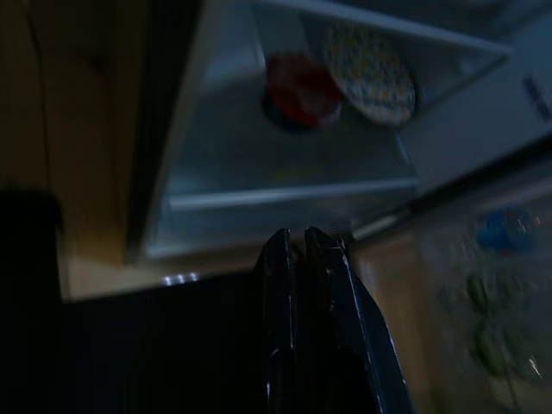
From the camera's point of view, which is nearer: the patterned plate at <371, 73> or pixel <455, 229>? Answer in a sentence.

Between pixel <455, 229> and the patterned plate at <371, 73>, the nearer to the camera turns out to be pixel <455, 229>.

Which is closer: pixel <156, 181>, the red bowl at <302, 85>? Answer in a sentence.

Between pixel <156, 181> and the red bowl at <302, 85>, the one more in the foreground is pixel <156, 181>.

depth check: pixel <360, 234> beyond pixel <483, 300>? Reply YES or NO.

YES

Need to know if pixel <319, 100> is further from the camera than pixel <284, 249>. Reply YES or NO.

YES

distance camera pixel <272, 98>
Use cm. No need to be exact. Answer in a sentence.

The picture puts pixel <272, 98> at a depth of 47 centimetres.

